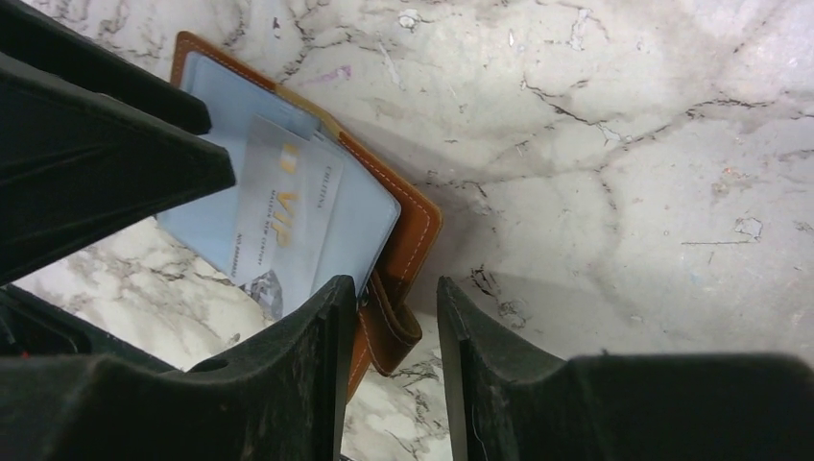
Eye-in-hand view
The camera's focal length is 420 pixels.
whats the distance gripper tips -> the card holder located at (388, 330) 1.6 centimetres
